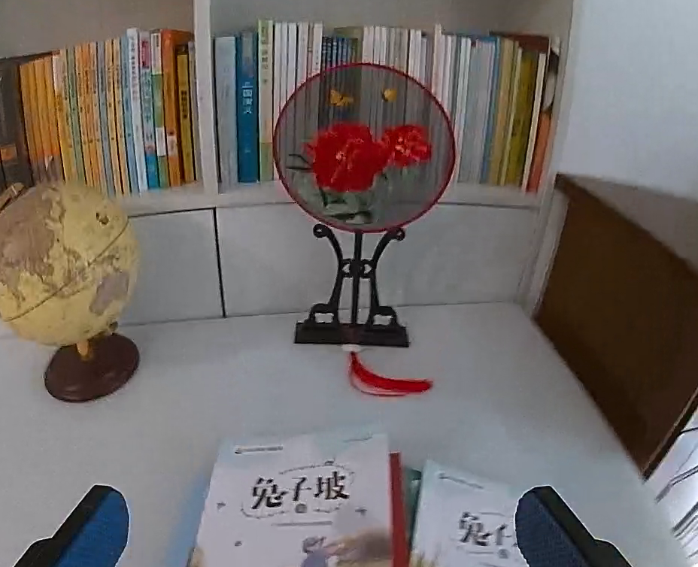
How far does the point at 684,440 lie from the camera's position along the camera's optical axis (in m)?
0.439

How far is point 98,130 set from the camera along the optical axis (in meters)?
0.539

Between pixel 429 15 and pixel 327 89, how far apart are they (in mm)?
372

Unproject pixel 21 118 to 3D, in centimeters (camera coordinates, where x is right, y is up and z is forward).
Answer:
(-43.4, 24.8, 48.8)

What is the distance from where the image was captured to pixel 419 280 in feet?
2.326

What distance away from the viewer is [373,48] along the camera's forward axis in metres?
0.566

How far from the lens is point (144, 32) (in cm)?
49.6

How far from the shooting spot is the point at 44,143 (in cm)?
52.4

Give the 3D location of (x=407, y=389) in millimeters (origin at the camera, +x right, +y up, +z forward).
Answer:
(72, -128, 554)

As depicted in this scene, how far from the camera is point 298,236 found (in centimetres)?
63.4

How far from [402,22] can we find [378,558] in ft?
2.516

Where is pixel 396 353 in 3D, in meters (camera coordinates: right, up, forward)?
(0.064, -0.094, 0.622)

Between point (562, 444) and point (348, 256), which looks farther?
point (348, 256)

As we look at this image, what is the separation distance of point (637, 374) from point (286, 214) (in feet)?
1.652

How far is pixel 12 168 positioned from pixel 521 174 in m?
0.751

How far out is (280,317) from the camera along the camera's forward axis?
679 mm

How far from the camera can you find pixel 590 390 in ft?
1.931

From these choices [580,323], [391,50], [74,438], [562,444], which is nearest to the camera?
[74,438]

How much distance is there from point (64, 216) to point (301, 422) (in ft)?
1.119

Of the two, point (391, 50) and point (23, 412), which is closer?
point (23, 412)

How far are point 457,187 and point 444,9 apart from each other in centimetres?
34.0

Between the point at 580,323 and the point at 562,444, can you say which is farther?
the point at 580,323

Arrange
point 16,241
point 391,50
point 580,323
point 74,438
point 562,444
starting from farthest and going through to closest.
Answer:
point 580,323 → point 391,50 → point 562,444 → point 74,438 → point 16,241
